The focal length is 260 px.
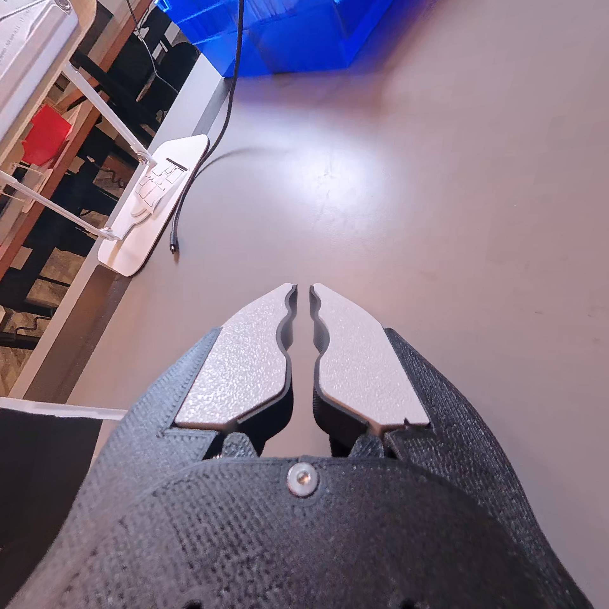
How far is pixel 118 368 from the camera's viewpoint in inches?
11.12

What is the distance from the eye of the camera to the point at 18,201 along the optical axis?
1205mm

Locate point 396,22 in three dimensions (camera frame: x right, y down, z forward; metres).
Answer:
(0.086, -0.263, 0.239)

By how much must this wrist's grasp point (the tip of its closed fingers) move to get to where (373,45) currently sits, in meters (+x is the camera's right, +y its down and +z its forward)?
(0.067, -0.241, 0.102)

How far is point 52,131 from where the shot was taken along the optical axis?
119.9 cm

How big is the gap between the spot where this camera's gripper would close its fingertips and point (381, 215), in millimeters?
85

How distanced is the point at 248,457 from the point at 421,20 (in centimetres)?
34.8

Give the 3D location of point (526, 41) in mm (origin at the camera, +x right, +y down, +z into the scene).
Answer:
(146, -173, 168)

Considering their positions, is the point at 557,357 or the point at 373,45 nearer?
the point at 557,357

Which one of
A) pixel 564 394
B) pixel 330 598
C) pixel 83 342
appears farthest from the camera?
pixel 83 342

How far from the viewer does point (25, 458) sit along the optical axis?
20.1 cm

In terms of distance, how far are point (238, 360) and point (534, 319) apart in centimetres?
13.5

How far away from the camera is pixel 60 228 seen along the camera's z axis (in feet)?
4.274

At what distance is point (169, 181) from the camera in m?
0.360

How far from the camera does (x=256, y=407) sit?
0.067 metres

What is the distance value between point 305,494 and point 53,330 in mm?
542

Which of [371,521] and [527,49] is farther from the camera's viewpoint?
[527,49]

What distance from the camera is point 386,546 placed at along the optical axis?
42mm

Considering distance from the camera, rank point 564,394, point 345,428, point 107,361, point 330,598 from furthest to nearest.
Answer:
point 107,361
point 564,394
point 345,428
point 330,598

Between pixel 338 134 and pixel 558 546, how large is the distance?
11.22 inches

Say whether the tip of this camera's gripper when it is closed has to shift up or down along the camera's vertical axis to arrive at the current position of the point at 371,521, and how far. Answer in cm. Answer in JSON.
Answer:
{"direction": "down", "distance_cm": 4.7}

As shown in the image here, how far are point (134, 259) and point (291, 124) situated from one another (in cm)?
26.1

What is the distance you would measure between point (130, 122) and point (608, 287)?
6.909 feet

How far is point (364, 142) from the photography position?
0.691ft

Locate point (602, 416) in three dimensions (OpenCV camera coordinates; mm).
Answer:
(117, 44, 100)

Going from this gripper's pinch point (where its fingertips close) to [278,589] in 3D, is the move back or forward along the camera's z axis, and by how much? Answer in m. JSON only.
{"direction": "back", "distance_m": 0.107}

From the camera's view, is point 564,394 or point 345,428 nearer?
point 345,428
